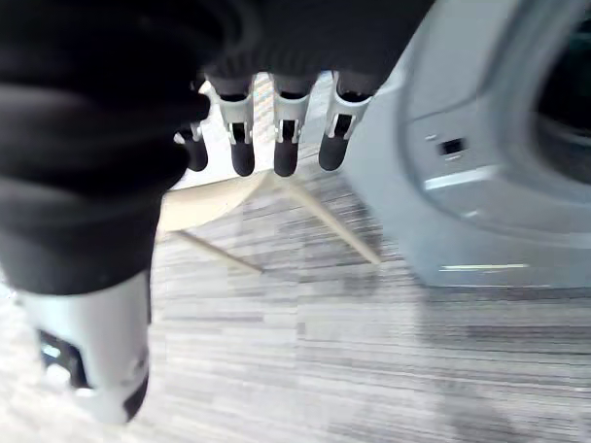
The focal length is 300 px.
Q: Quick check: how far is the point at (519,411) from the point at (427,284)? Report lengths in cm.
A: 24
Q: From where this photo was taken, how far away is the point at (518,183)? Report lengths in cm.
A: 28
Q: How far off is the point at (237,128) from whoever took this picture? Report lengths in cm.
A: 15
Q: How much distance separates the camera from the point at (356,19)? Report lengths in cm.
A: 7
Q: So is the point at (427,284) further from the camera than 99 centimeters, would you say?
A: no
